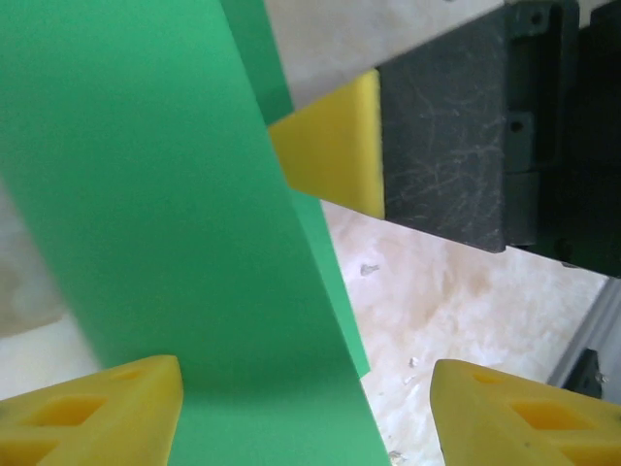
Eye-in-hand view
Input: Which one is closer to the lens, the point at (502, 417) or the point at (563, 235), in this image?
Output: Going with the point at (502, 417).
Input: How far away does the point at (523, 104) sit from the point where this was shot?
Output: Around 9 cm.
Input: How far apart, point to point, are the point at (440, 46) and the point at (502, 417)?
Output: approx 7 cm
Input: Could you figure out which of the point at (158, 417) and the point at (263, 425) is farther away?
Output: The point at (263, 425), it's more distant.
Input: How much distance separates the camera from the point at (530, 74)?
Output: Somewhere near 9 cm.
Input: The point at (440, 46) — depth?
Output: About 8 cm from the camera.
